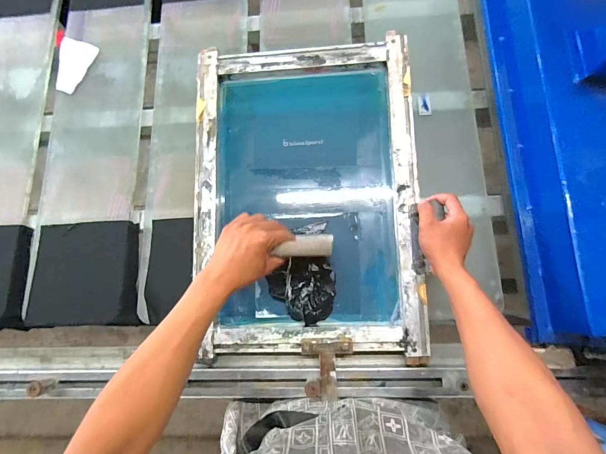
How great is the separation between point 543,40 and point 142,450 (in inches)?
30.51

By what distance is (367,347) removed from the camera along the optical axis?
21.43 inches

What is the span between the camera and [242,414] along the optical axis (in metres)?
0.553

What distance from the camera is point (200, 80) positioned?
632mm

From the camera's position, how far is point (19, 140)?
0.701 meters

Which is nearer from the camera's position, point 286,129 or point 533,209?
point 533,209

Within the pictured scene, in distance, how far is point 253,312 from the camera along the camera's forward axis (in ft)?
1.960

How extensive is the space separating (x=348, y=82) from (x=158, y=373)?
0.557 metres

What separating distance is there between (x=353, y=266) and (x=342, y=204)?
11.3cm

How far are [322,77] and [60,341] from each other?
1444 millimetres

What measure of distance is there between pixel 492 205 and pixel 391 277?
0.760 feet

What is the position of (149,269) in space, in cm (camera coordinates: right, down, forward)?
(-29.2, 8.1, 63.1)

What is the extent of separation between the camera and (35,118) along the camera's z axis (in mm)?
715

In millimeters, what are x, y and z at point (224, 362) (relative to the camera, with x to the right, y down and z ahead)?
(-139, 239, 587)

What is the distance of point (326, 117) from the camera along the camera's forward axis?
2.040ft

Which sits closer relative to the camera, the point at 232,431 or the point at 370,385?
the point at 232,431

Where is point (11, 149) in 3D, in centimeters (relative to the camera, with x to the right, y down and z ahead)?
(-60.7, -16.1, 69.3)

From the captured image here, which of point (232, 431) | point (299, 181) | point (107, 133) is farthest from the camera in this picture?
point (107, 133)

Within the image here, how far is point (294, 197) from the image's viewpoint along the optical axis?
0.613 meters

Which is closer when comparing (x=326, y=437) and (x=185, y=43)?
(x=326, y=437)

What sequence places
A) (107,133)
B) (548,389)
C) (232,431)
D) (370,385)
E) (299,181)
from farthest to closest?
1. (107,133)
2. (299,181)
3. (370,385)
4. (232,431)
5. (548,389)

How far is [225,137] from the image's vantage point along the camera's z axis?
0.639 m

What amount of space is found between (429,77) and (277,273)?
1.627 feet
